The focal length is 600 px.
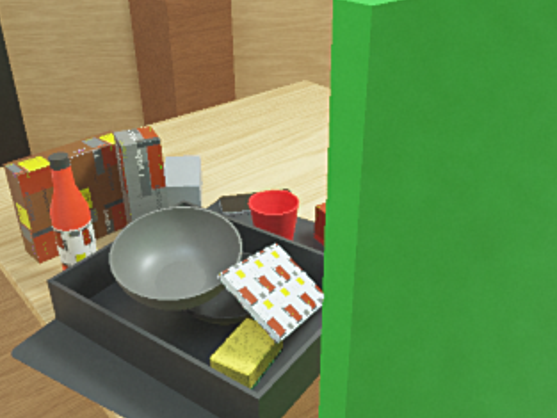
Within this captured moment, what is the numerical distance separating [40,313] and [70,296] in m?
0.114

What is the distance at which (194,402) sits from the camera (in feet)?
2.605

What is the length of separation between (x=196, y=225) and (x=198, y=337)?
17.9 centimetres

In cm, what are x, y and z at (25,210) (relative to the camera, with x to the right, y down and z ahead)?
(-43.0, 0.4, 101.6)

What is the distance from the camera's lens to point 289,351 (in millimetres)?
873

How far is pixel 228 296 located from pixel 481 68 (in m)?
0.746

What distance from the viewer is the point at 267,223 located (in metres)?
1.055

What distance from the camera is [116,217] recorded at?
3.780ft

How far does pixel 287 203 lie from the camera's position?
1118 millimetres

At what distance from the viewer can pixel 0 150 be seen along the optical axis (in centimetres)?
256.5

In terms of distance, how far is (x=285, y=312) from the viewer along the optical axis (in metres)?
0.842

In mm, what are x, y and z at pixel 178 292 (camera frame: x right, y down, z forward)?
(-152, 127, 908)

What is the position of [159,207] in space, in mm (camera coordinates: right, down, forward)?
(-218, -3, 1089)

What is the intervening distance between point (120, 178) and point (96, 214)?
0.079m

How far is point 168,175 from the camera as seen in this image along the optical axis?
1221 millimetres

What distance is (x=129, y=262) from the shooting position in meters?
0.920
